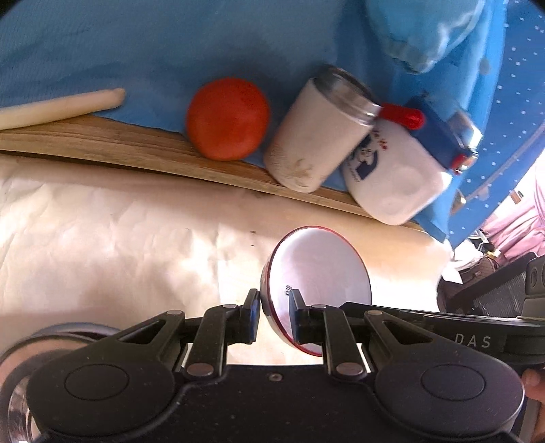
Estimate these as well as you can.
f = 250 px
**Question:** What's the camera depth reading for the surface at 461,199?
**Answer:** 30.5 centimeters

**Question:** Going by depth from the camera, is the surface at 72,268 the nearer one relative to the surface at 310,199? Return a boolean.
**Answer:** true

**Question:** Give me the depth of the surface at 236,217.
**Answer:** 26.1 centimeters

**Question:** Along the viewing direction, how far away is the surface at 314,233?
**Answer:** 17.3 centimeters

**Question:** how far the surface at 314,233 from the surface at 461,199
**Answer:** 29.0 centimeters

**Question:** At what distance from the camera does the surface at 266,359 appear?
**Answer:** 19.5 centimeters

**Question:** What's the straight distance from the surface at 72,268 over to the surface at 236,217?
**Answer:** 16.8 centimeters

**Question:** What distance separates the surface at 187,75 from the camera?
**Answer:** 17.9 centimeters

